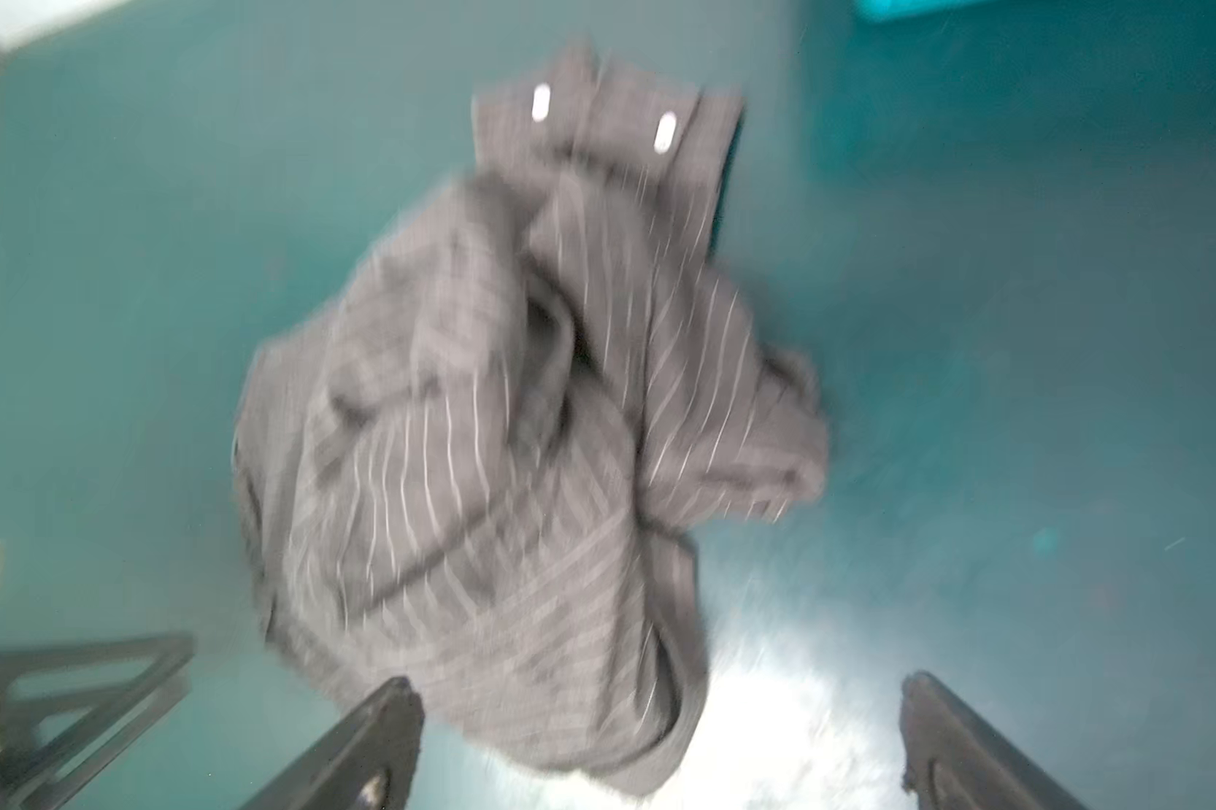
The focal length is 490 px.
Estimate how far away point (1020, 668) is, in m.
0.230
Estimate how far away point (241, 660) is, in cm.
35.7
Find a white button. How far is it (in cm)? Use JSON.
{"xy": [668, 120], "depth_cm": 29.8}
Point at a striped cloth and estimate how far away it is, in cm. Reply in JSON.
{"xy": [531, 399], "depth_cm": 18.9}
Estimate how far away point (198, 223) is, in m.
0.410
